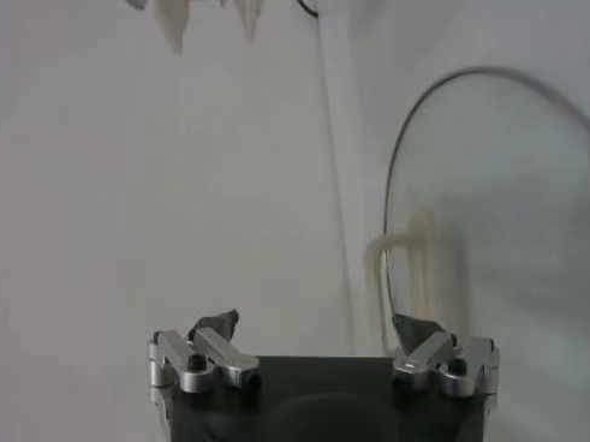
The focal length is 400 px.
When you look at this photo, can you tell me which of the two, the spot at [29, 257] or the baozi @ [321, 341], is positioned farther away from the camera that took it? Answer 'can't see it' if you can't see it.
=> can't see it
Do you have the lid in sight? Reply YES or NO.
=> YES
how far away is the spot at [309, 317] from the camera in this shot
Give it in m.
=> 0.604
